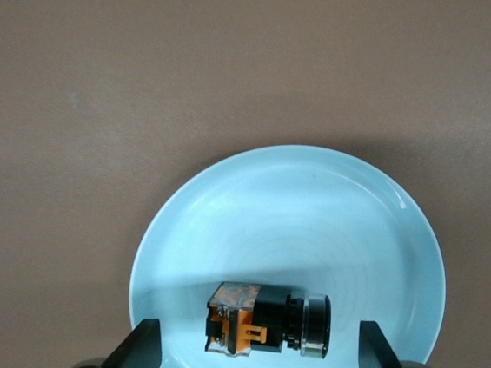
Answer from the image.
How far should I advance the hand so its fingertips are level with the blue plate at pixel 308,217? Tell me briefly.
48mm in the pointing direction.

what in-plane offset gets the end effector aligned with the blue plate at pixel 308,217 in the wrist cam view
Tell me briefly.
You'd go 27mm right and 55mm up.

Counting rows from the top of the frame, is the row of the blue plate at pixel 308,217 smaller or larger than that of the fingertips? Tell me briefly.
The row number is smaller for the blue plate at pixel 308,217.

